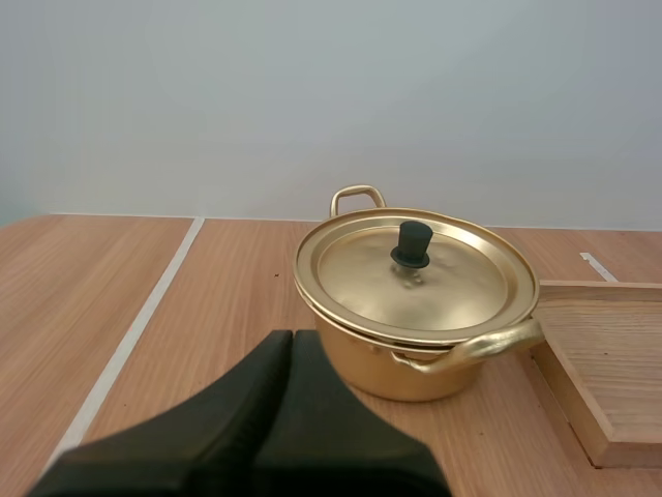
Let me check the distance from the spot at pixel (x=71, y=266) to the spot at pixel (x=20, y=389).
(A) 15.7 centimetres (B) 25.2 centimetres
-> (A)
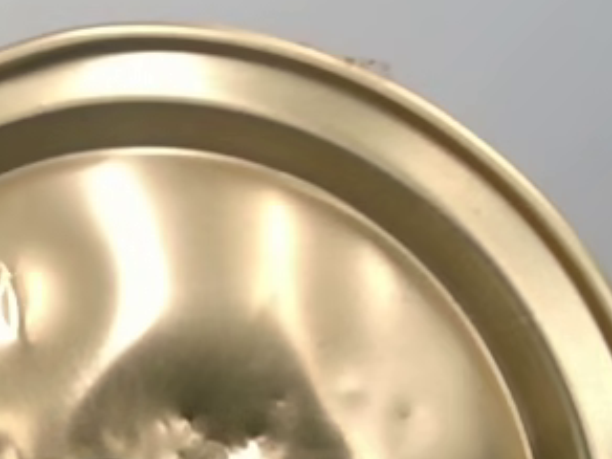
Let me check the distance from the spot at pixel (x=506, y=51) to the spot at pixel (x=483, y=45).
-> 0.9 centimetres
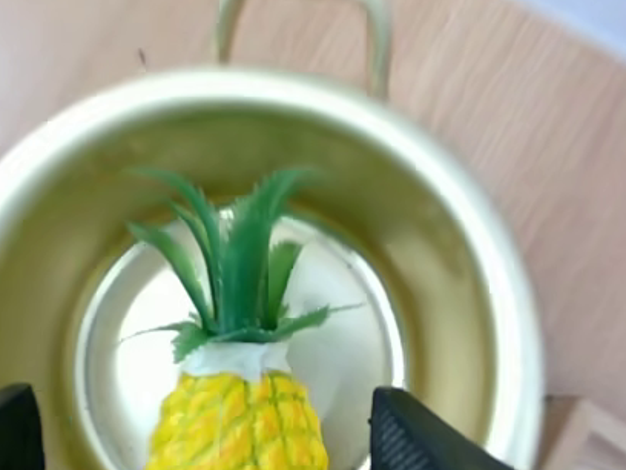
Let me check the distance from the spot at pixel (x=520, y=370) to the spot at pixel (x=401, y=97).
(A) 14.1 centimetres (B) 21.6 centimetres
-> (A)
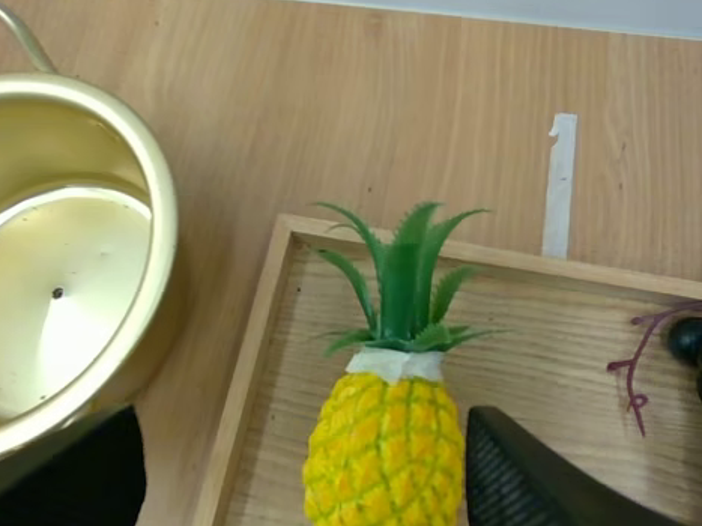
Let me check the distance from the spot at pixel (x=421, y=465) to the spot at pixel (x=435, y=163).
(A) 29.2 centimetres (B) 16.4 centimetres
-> (B)
